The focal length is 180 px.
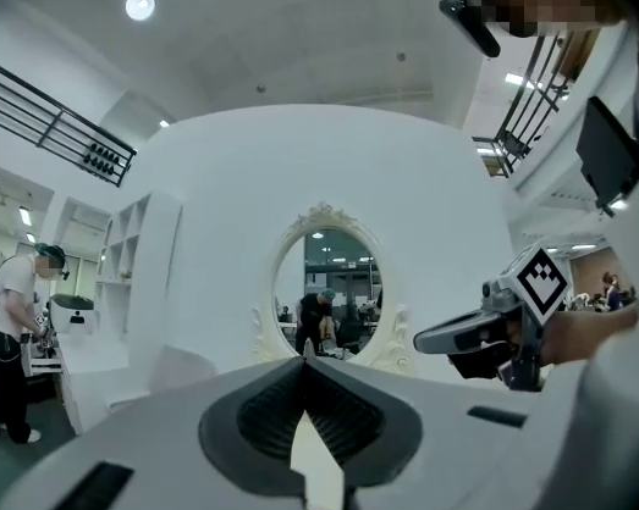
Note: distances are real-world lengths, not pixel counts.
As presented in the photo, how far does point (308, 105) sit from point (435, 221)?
1.142 m

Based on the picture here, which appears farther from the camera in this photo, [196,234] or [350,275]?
[196,234]

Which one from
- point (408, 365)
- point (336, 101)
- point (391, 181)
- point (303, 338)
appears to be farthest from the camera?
point (336, 101)

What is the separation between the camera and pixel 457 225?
692 millimetres

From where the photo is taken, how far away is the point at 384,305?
24.81 inches

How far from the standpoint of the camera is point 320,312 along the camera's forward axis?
0.713 m

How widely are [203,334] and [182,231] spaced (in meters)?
0.732

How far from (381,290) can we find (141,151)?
380.4cm

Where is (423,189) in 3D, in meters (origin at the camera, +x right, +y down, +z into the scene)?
(0.467, -0.294, 0.765)

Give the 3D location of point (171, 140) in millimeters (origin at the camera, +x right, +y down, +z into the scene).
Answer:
(-1735, -1434, 1629)

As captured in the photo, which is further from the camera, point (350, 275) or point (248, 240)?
point (248, 240)

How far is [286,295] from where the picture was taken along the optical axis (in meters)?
0.760

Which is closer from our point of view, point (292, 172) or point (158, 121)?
point (292, 172)

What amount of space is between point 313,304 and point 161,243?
1084 millimetres

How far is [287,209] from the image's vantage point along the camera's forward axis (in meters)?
0.891

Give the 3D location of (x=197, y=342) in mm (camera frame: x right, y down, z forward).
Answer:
(-659, 476, 807)

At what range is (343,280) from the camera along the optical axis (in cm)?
72.4

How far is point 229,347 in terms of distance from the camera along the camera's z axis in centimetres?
75.9

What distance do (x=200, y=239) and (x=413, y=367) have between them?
1.254 meters

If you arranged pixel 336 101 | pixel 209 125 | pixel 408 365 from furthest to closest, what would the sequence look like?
pixel 336 101
pixel 209 125
pixel 408 365

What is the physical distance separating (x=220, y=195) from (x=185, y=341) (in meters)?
0.923

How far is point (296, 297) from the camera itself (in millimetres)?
751

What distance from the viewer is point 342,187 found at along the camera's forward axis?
0.856m
